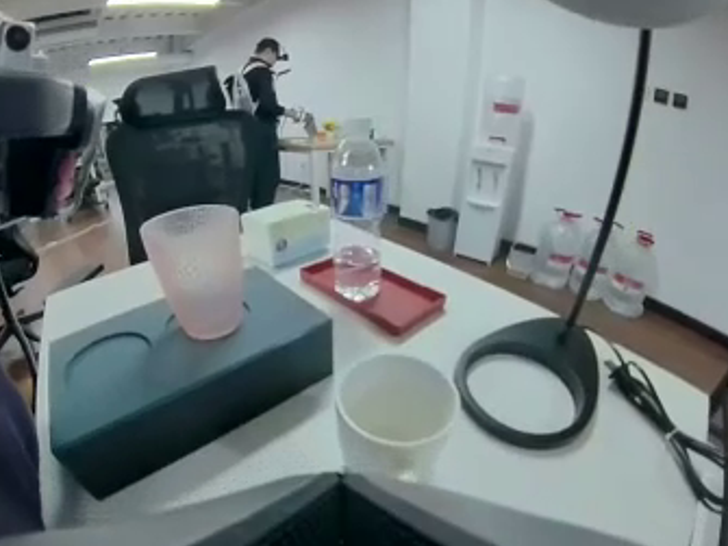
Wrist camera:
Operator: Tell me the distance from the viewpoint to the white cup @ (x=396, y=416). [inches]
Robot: 10.0
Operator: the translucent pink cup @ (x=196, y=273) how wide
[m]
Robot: 0.069
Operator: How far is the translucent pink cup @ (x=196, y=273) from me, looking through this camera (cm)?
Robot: 23.5
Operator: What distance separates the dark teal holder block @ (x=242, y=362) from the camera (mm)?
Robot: 250
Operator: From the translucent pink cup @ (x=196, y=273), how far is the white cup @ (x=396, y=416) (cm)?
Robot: 19.2
